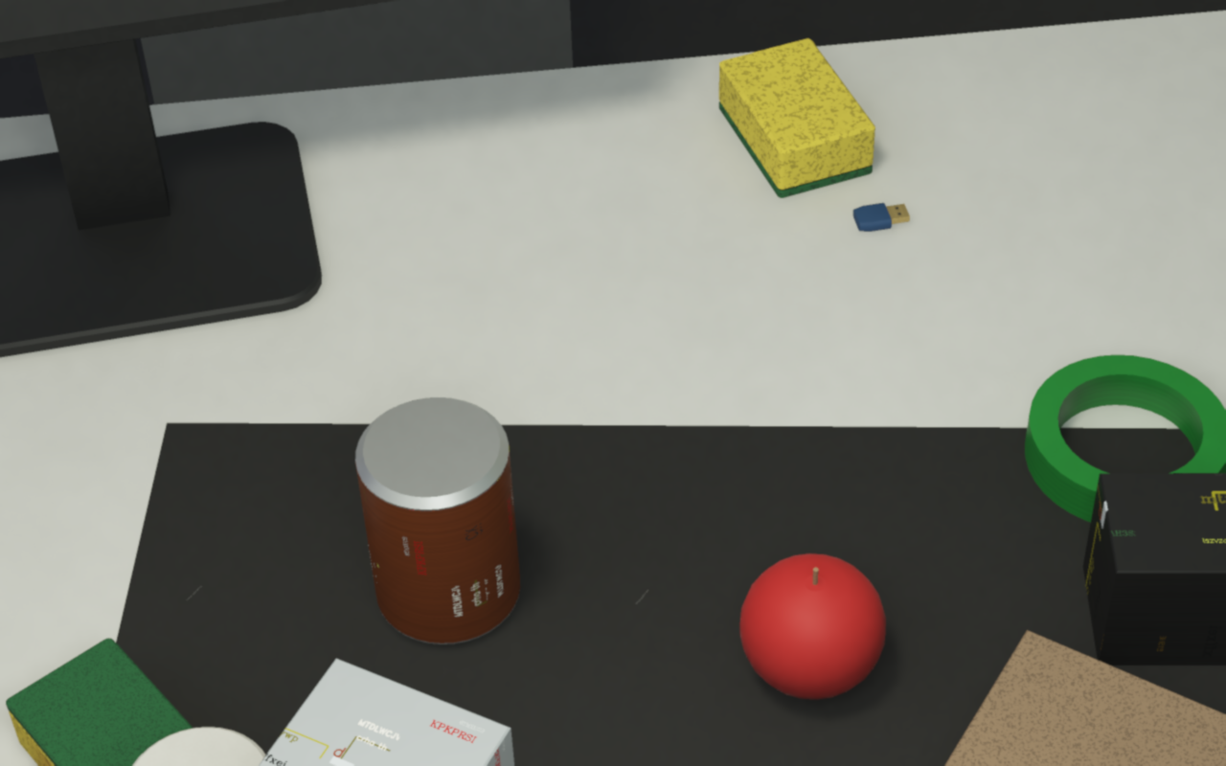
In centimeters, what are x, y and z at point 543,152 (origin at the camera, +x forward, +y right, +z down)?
(144.9, -4.3, -14.3)

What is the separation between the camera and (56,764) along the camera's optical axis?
1092 mm

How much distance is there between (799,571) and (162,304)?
1.434ft

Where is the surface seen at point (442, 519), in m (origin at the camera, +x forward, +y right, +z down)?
(1.106, -0.080, 0.065)

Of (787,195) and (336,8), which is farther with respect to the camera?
(787,195)

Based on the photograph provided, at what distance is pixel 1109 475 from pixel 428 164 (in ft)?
1.63

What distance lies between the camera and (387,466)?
3.657 ft

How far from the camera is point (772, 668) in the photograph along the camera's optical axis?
111.6 centimetres

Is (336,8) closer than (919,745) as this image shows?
No

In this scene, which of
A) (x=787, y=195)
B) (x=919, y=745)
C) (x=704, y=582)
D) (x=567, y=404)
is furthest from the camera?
(x=787, y=195)

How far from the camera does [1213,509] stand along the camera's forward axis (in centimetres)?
113.2

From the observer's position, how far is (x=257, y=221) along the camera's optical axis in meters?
1.40

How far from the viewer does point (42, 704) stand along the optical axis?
1.11 meters

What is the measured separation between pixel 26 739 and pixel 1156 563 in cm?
54.6

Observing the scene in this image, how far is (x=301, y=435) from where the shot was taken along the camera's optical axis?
1.28 meters

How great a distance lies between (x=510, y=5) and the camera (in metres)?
2.38

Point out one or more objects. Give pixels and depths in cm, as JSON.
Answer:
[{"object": "can", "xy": [440, 519], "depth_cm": 110.6}, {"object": "sponge", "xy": [796, 118], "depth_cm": 140.7}]

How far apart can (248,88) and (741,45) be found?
68.8 centimetres
